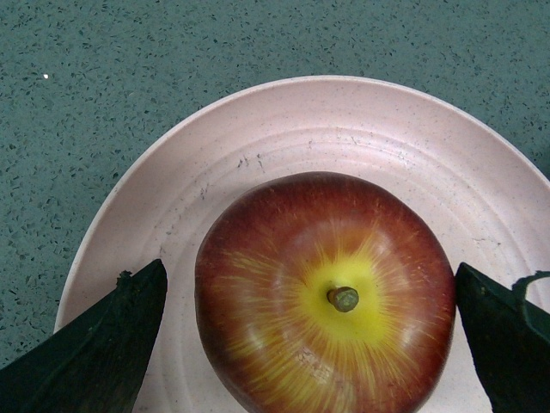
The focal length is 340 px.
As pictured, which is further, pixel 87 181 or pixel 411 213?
pixel 87 181

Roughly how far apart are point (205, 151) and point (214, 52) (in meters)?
0.076

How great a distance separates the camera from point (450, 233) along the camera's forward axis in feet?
0.544

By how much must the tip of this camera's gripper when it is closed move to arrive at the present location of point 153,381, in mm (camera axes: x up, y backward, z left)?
(-47, -30, 57)

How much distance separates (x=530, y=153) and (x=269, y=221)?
0.190 m

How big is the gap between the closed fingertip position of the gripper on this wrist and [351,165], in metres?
0.085

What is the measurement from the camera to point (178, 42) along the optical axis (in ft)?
0.624

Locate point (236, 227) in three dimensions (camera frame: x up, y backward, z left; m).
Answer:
(-0.004, -0.091, 0.010)

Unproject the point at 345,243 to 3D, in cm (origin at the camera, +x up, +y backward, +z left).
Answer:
(-0.8, -8.6, -1.8)

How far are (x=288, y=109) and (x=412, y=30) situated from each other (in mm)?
120

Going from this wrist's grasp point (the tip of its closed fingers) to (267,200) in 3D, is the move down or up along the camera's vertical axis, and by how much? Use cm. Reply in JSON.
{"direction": "up", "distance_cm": 2.2}

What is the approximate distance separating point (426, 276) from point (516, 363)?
26 millimetres

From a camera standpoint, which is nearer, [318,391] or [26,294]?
[318,391]

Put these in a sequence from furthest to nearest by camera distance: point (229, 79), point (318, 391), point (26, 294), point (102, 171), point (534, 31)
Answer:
point (534, 31)
point (229, 79)
point (102, 171)
point (26, 294)
point (318, 391)

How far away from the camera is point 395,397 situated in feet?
0.269

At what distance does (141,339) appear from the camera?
84 mm

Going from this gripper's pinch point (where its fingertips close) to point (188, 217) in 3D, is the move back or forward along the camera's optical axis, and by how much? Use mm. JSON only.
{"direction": "forward", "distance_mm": 46}

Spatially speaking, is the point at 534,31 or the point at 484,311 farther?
the point at 534,31

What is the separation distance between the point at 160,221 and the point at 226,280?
68 millimetres

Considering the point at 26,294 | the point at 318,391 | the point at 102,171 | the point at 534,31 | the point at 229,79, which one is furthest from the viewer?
the point at 534,31

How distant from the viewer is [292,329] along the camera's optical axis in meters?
0.080

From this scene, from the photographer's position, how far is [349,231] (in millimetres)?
87

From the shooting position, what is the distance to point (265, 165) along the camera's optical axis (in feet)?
0.532

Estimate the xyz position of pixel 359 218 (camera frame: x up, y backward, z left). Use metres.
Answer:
(-0.002, -0.089, -0.022)

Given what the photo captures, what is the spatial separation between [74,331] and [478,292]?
0.314ft

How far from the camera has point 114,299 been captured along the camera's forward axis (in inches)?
3.12

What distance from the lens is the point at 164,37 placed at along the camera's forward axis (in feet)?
0.624
